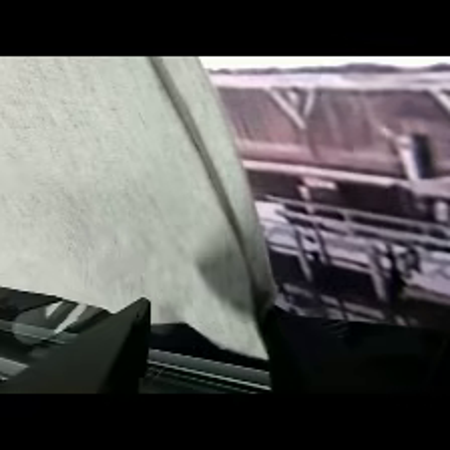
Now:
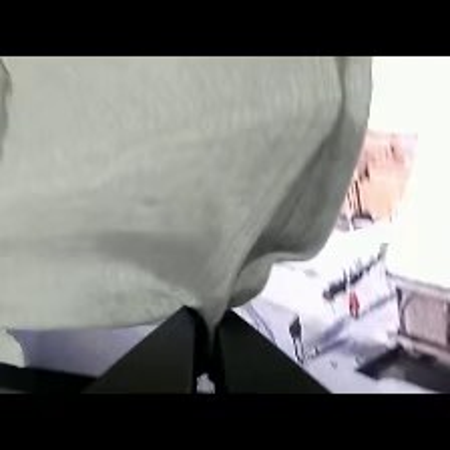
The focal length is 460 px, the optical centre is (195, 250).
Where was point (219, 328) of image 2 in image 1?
on the gripper
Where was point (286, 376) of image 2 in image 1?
on the gripper
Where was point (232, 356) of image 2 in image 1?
on the gripper
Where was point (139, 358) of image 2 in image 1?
on the gripper
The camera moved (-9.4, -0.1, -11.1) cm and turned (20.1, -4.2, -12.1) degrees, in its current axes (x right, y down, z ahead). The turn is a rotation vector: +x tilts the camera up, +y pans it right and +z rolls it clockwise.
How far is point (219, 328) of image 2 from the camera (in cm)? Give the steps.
In image 1: it moves with the camera, so can't triangulate
Depth by eye ~ 13.8 cm
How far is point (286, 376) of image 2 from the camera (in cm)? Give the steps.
In image 1: it moves with the camera, so can't triangulate
Depth by eye ~ 10.6 cm
